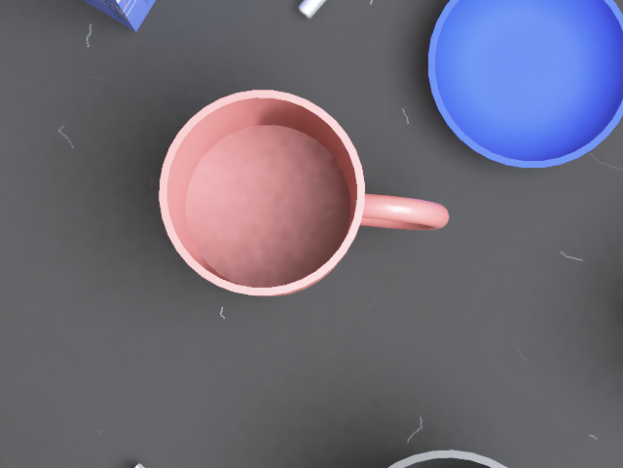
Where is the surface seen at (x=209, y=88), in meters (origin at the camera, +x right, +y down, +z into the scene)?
(-0.046, -0.066, 0.722)

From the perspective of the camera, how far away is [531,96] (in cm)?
71.8

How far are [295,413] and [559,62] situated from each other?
197 mm

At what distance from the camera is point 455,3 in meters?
0.70

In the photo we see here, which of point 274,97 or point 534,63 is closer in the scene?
point 274,97

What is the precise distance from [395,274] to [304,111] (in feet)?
0.37

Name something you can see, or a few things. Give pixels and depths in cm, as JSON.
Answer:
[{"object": "bowl", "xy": [529, 76], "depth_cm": 71.8}]

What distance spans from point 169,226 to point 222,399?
0.12m

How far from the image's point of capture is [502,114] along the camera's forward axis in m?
0.72

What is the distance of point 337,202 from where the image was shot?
71.6cm

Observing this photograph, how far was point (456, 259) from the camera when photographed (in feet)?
2.36

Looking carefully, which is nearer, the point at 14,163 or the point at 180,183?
the point at 180,183

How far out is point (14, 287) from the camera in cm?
71.8

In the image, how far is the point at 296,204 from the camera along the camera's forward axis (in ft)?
2.35

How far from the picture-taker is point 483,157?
2.365 feet

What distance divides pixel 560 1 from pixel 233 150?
0.16m

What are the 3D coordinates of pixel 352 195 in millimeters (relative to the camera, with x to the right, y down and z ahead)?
(18, -16, 680)
